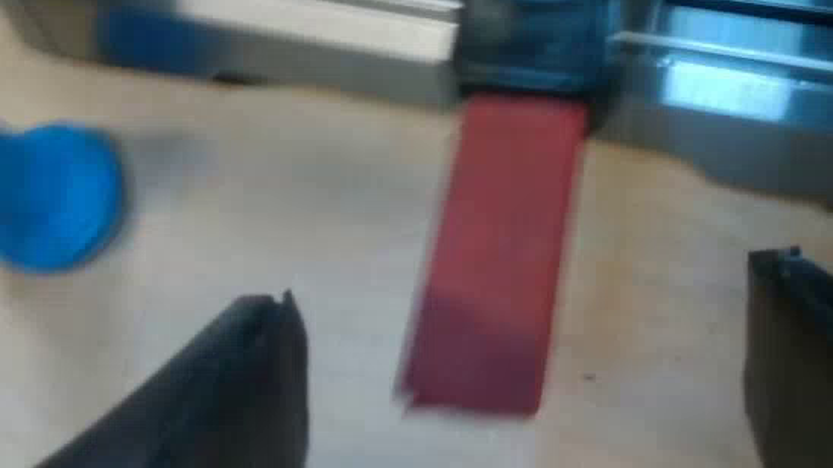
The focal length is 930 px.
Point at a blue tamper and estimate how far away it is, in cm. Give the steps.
Location: (53, 199)
Endpoints: (63, 125), (63, 271)
Size in pixels = 271 - 125 = 146 px
Actual size ≈ 4.9 cm
Distance = focal length × actual size / size in pixels = 930 × 4.9 / 146 = 31.2 cm
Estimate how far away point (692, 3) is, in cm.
25.3
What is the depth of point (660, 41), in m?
0.250
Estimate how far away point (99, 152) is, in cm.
31.4
